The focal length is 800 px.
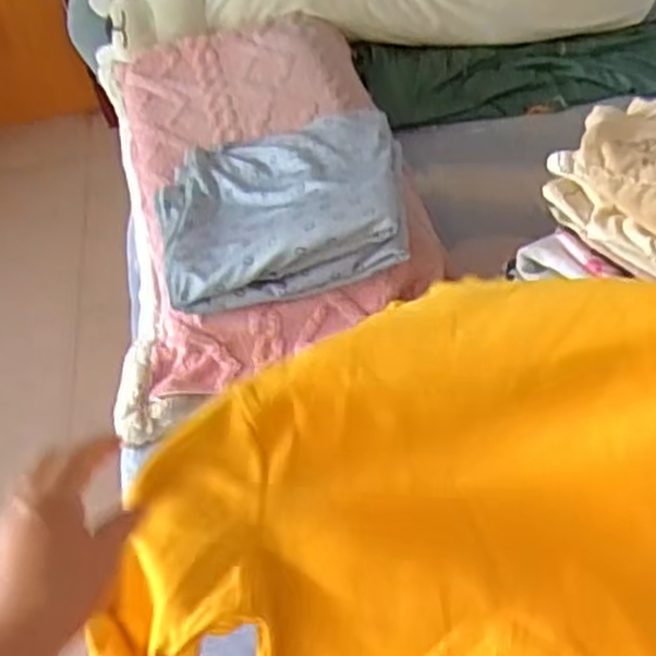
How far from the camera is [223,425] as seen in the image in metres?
0.544

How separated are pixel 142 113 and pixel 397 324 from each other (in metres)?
0.670

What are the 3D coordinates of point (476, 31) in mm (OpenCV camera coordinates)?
(218, -433, 1174)

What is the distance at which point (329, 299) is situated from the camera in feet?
2.703

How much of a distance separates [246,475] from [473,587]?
0.548 ft

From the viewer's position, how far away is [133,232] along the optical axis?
1013 millimetres

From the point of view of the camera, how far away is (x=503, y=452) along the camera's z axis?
509mm

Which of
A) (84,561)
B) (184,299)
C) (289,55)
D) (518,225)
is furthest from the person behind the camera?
(289,55)

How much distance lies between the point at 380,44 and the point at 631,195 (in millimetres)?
604

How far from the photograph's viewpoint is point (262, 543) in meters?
0.532

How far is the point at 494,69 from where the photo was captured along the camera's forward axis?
3.850ft

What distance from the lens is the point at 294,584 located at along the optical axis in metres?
0.527

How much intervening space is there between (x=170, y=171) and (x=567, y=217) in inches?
18.74

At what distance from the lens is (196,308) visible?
2.657 feet

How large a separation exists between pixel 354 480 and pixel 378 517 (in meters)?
0.029

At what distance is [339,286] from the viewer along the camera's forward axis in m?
0.810

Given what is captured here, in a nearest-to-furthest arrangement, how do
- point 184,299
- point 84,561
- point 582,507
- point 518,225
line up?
point 84,561 → point 582,507 → point 184,299 → point 518,225

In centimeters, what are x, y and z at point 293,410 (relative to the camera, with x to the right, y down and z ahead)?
(-2.3, 5.5, 53.6)

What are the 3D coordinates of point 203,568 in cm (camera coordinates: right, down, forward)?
(-8.3, 16.0, 52.9)

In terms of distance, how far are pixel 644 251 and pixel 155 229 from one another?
20.95 inches

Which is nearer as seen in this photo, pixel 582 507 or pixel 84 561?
pixel 84 561

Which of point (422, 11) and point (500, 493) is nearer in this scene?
point (500, 493)

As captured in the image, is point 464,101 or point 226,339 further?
point 464,101
